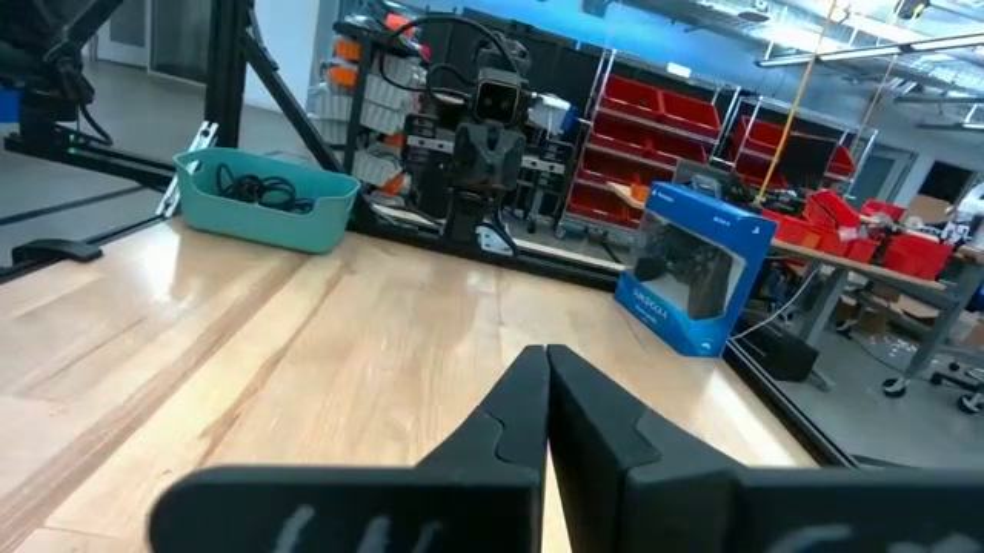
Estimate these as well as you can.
<question>Tell me if the blue box at (x=701, y=240) would slide into a 4 inches opening without touching the sides.
(A) Yes (B) No</question>
<answer>B</answer>
